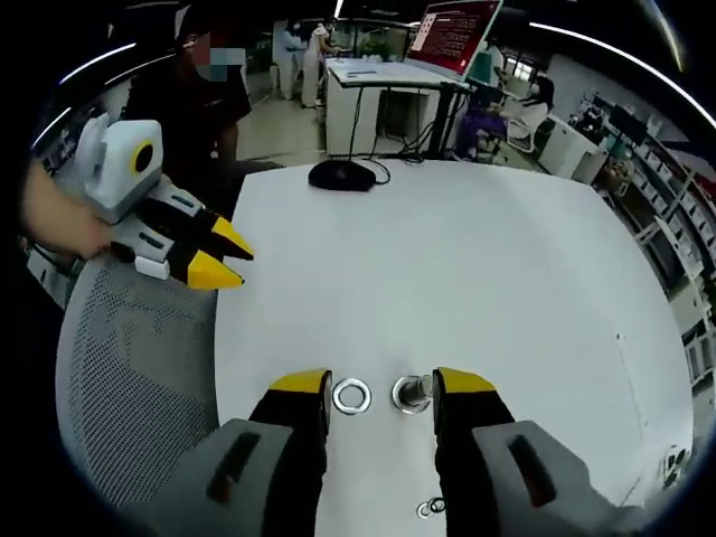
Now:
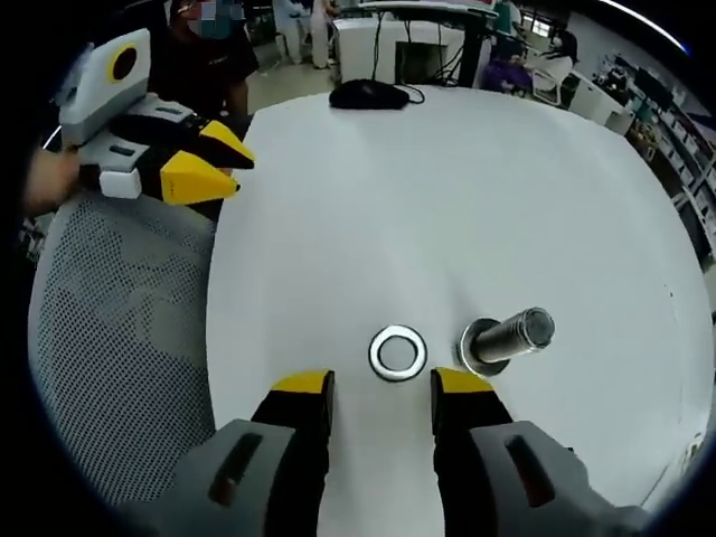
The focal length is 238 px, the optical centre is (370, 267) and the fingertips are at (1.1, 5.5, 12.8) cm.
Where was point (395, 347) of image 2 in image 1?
[350, 392]
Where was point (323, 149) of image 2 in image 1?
[303, 231]
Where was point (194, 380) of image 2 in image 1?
[199, 415]
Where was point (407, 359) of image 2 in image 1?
[359, 400]
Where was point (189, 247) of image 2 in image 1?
[195, 308]
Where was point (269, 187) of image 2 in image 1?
[261, 263]
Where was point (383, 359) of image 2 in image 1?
[342, 399]
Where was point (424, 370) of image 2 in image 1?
[371, 408]
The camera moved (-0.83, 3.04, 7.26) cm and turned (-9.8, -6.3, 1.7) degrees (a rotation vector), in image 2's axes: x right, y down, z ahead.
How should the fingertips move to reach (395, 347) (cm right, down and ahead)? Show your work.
Match in image 1: (350, 392)
Lens distortion: too large to triangulate
Estimated depth ≈ 14.1 cm
Right of the camera ≈ 1.5 cm
Down from the camera ≈ 5.0 cm
Offset = (right, down, depth) − fingertips = (1.5, 5.0, 14.1) − (1.1, 5.5, 12.8) = (0.4, -0.5, 1.3) cm
Would the fingertips close on that exact spot? maybe
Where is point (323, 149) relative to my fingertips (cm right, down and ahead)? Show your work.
Match in image 1: (303, 231)
Lens distortion: too large to triangulate
Estimated depth ≈ 23.4 cm
Right of the camera ≈ -5.2 cm
Down from the camera ≈ -13.0 cm
Offset = (right, down, depth) − fingertips = (-5.2, -13.0, 23.4) − (1.1, 5.5, 12.8) = (-6.3, -18.5, 10.6) cm
Would the fingertips close on that exact spot? no
